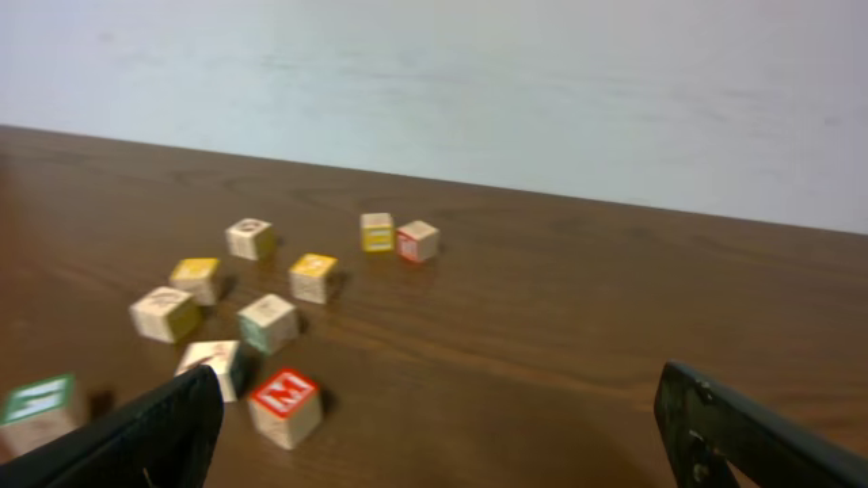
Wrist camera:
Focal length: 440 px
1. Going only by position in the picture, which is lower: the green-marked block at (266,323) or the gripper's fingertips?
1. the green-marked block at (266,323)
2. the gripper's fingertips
2. the gripper's fingertips
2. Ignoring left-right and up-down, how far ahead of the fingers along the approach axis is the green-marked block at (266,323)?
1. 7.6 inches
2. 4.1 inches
1. 7.6 inches
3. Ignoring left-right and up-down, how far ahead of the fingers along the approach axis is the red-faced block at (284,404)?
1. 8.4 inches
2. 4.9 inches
2. 4.9 inches
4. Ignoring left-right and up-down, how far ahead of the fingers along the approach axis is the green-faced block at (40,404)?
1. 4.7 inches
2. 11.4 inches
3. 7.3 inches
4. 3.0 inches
1. 4.7 inches
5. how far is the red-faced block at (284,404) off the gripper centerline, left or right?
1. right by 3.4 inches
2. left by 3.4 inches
2. left by 3.4 inches
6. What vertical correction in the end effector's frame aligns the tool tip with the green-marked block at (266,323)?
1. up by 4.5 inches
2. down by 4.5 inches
2. down by 4.5 inches
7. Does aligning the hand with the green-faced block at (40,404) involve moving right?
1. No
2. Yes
1. No
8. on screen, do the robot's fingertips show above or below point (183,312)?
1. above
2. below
2. below
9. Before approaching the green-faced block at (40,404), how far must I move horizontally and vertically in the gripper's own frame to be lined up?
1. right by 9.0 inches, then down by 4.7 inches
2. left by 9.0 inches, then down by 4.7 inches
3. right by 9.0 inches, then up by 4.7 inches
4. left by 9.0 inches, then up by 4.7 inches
2. left by 9.0 inches, then down by 4.7 inches
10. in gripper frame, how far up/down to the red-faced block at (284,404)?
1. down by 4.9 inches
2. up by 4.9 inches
1. down by 4.9 inches
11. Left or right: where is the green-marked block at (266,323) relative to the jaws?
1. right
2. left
2. left
